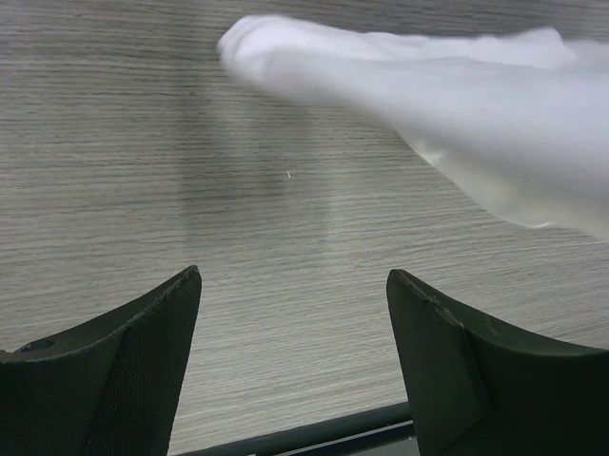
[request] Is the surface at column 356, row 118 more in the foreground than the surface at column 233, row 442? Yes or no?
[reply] Yes
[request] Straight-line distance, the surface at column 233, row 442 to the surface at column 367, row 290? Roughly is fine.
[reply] approx 13 cm
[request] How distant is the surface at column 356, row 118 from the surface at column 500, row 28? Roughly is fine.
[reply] They're about 10 cm apart.
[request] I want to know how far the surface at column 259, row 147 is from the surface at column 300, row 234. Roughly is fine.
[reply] My estimate is 5 cm.
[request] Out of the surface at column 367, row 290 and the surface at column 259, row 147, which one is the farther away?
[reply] That would be the surface at column 367, row 290.
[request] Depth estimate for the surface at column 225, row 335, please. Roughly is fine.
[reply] 21 cm or so.
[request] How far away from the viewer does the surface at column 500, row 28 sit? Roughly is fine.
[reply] The depth is 21 cm.
